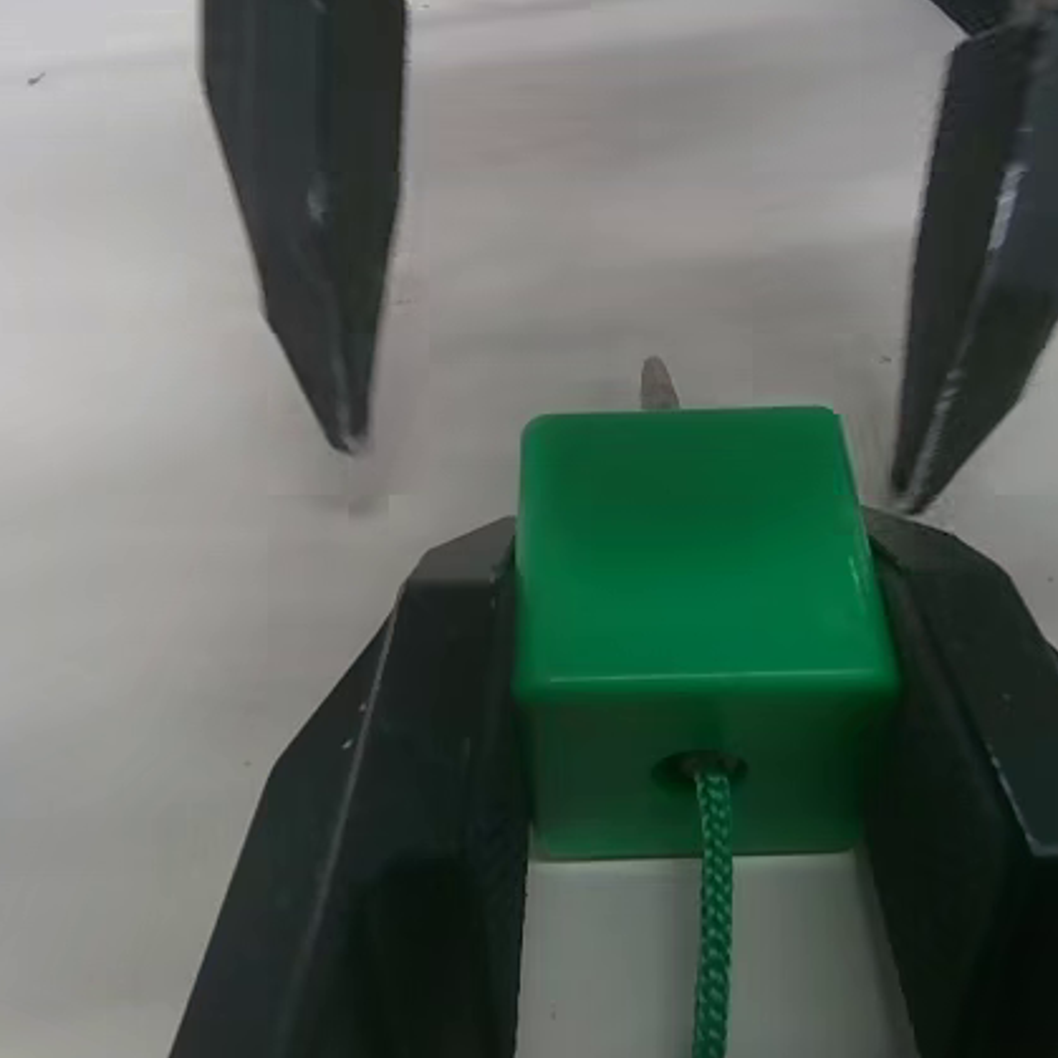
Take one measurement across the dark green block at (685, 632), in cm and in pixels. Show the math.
Actual size ≈ 2.7 cm
Endpoints: (519, 637), (885, 628)
Apparent size = √((885 − 519)² + (637 − 628)²) = 366 px
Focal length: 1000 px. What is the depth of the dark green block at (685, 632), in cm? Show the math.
Depth = focal length × actual size / apparent size = 1000 × 2.7 / 366 = 7.4 cm
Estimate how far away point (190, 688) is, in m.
0.106
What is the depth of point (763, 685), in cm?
6.9
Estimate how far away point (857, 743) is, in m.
0.073
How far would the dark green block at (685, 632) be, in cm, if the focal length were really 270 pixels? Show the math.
Depth = focal length × actual size / apparent size = 270 × 2.7 / 366 = 2.0 cm
